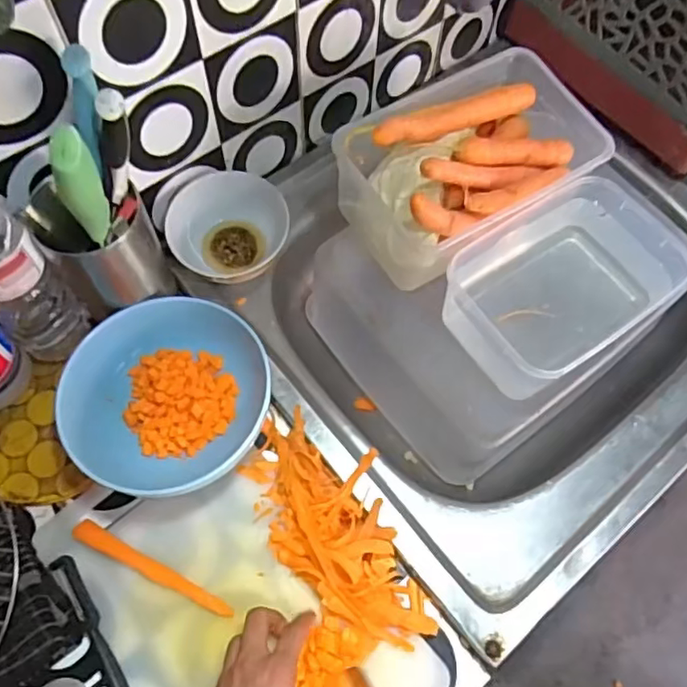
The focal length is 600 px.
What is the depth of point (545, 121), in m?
0.507
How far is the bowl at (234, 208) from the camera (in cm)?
60.3
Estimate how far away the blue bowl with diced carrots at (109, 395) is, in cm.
52.8
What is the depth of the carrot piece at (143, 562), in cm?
51.0
